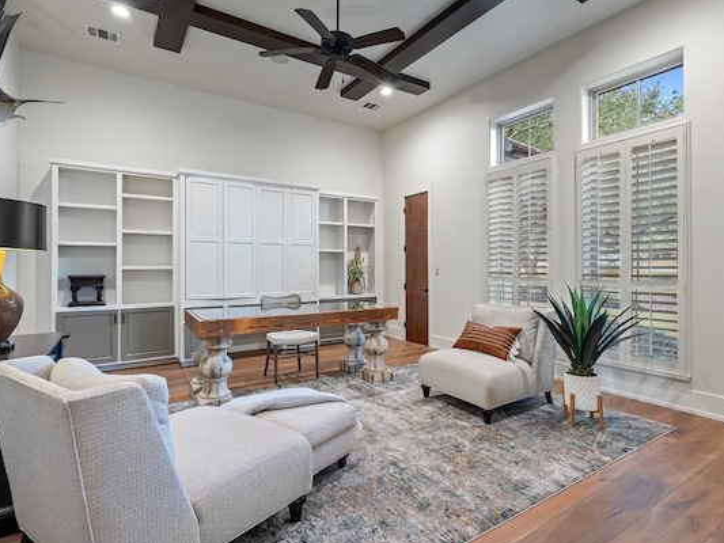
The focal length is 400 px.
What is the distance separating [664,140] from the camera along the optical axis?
125 inches

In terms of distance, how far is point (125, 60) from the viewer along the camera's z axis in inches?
182

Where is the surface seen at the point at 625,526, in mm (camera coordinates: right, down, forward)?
(1213, 1170, 1777)

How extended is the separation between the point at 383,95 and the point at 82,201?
3.94m

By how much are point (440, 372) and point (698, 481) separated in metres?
1.72

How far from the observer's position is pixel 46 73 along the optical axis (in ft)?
14.9

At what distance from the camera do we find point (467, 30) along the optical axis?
3885 millimetres

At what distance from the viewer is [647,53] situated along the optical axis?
3.33 metres

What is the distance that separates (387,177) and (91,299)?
4502 millimetres

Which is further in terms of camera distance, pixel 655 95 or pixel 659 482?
pixel 655 95

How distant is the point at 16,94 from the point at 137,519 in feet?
16.0

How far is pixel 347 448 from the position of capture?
2247 mm

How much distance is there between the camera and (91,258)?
4.82 m

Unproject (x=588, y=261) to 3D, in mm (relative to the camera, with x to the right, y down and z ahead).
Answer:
(2216, -99, 3752)

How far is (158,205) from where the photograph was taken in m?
5.19

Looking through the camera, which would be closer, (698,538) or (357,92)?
(698,538)

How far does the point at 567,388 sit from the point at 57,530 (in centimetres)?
298

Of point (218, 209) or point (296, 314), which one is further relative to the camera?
point (218, 209)

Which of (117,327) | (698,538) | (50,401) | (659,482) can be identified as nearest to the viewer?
(50,401)

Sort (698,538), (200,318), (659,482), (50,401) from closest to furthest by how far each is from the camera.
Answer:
(50,401) → (698,538) → (659,482) → (200,318)

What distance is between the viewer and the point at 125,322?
15.6 feet

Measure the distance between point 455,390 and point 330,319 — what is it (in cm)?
129

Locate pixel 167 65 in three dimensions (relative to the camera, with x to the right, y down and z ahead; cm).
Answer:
(-223, -238, 471)
